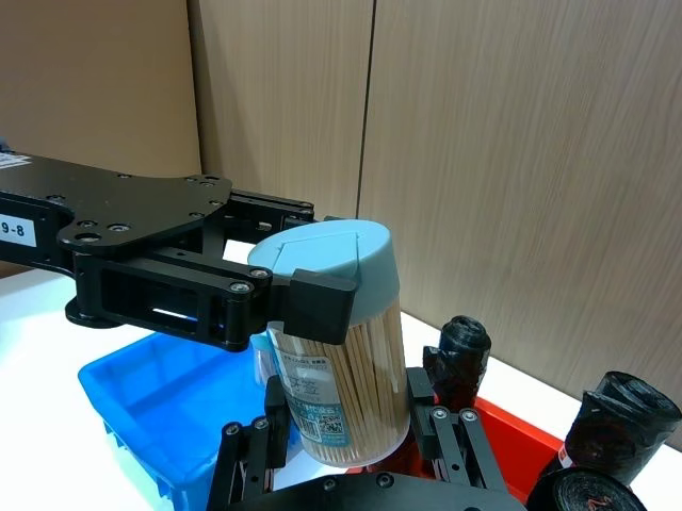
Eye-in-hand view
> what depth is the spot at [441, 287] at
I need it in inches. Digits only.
22.9
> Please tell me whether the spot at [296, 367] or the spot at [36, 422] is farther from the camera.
spot at [36, 422]
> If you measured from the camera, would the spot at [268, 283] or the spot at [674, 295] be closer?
spot at [268, 283]
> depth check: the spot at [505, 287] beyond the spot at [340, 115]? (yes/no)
No
